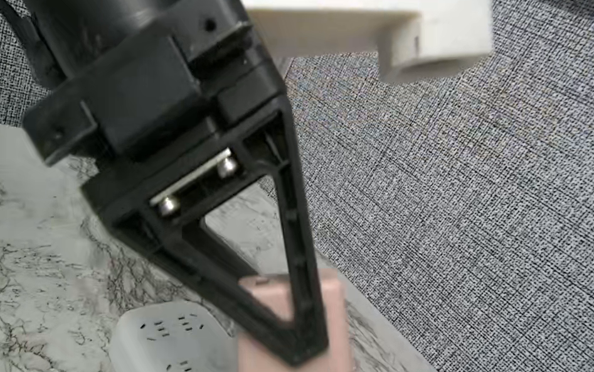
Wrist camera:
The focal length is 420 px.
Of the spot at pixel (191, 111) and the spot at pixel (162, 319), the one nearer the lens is the spot at pixel (191, 111).
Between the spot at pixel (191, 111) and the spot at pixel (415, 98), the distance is 63.7cm.
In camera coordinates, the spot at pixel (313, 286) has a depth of 13.5cm.
